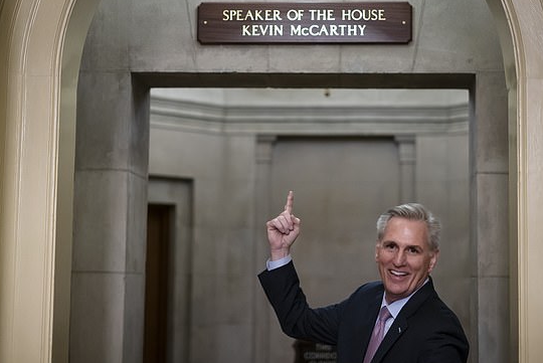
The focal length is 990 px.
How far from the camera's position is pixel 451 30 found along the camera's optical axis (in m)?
5.83

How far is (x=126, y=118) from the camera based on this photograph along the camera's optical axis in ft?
19.4

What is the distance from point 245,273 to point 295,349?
2.88 ft

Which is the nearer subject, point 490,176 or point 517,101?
point 517,101

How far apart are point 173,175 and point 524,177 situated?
6.05 m

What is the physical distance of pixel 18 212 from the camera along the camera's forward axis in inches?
154

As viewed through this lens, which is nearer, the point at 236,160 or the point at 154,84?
the point at 154,84

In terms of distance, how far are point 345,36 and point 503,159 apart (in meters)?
1.17

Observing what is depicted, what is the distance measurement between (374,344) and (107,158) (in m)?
2.85

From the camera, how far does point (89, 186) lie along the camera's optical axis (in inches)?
232

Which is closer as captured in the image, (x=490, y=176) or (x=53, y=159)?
(x=53, y=159)

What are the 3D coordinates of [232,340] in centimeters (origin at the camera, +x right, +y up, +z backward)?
(-37, -153, -954)

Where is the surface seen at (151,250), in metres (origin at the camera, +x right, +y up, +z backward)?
(-1.17, -0.68, -9.64)

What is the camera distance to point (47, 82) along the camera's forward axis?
3984 mm

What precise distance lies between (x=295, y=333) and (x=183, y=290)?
5.82 meters

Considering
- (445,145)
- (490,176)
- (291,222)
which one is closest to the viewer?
(291,222)

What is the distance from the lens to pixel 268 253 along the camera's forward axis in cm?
968

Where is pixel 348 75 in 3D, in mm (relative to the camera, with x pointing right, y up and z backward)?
(458, 629, -5886)

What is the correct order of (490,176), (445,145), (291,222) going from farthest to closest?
(445,145), (490,176), (291,222)

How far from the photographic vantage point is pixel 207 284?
31.5ft

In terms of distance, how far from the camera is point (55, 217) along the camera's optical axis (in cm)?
392

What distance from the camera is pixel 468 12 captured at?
230 inches

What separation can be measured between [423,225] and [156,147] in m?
6.23
